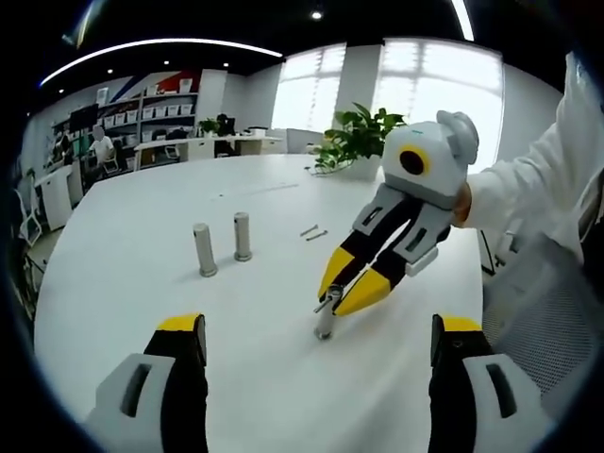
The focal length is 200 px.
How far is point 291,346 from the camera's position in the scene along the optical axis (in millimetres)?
162

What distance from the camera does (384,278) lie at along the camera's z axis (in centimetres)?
14.3

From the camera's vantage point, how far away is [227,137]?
2822 mm

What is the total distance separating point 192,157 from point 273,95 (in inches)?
102.09

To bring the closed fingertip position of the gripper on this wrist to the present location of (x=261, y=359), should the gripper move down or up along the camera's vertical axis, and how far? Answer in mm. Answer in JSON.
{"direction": "down", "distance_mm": 56}

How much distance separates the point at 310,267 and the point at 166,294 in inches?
7.65

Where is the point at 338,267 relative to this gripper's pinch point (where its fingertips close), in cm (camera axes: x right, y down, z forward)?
(1.6, -2.7, 5.0)

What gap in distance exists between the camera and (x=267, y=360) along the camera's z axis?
0.145 meters

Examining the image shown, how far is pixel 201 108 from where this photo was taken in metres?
3.789

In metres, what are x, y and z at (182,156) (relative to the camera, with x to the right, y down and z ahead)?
(-2.229, -1.237, 2.650)

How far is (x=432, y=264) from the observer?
1.066 feet

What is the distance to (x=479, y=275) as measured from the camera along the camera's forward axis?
310 millimetres

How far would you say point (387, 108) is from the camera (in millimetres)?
2204

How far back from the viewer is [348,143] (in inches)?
31.89

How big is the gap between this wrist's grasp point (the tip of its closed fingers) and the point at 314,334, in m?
0.079

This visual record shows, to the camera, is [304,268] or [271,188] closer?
[304,268]

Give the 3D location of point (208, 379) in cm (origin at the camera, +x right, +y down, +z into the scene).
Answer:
(-8.9, 12.4, 11.2)

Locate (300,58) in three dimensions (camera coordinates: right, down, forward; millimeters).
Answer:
(-301, -3562, 2990)

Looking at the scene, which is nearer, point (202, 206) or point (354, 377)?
point (354, 377)

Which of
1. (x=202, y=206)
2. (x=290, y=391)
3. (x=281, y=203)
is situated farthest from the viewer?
(x=281, y=203)

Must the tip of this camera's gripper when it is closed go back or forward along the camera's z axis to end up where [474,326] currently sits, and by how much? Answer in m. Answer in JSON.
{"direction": "back", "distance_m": 0.043}

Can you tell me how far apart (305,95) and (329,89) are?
60.4 cm

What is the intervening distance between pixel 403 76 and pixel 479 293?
2.847 m

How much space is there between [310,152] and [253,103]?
12.927 feet

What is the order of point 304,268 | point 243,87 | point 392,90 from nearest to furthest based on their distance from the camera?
point 304,268
point 392,90
point 243,87

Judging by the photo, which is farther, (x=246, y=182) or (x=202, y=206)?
(x=246, y=182)

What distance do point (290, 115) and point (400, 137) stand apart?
411.2 cm
